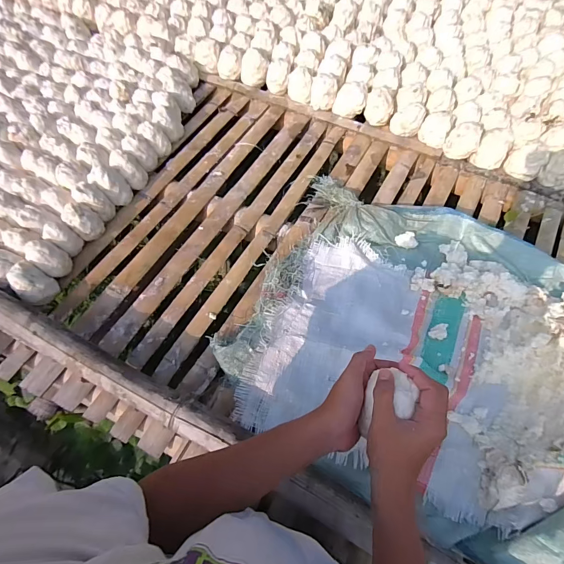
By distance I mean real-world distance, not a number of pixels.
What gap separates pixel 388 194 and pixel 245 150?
41.4 cm

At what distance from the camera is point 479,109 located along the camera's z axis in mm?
1021

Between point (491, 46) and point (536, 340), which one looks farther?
point (491, 46)

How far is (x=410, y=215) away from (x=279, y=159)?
1.280 ft

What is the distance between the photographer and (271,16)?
3.978ft

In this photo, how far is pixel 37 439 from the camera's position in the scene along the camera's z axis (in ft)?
4.041

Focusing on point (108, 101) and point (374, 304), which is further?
point (108, 101)

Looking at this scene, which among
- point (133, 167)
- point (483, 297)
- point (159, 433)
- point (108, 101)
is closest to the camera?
point (159, 433)

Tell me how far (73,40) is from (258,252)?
937 mm

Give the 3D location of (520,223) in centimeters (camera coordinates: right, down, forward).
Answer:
(59.1, -13.8, 90.1)

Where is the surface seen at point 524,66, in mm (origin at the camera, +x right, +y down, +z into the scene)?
(697, -613, 1085)

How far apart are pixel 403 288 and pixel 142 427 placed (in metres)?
0.621

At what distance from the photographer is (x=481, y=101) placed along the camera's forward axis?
1.030 metres

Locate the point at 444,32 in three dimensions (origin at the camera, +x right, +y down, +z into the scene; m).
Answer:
(0.501, -0.766, 1.170)

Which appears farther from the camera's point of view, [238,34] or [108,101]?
[238,34]

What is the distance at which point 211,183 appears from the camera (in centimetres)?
95.2

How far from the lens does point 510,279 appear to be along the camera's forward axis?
76.8 cm

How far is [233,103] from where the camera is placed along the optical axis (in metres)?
1.127

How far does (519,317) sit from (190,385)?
70.0 cm

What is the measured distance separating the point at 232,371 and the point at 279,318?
0.140 m

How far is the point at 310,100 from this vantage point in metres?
1.097

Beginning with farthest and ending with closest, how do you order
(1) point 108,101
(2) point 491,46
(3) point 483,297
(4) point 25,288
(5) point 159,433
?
(2) point 491,46
(1) point 108,101
(3) point 483,297
(4) point 25,288
(5) point 159,433

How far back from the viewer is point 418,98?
101.0 centimetres
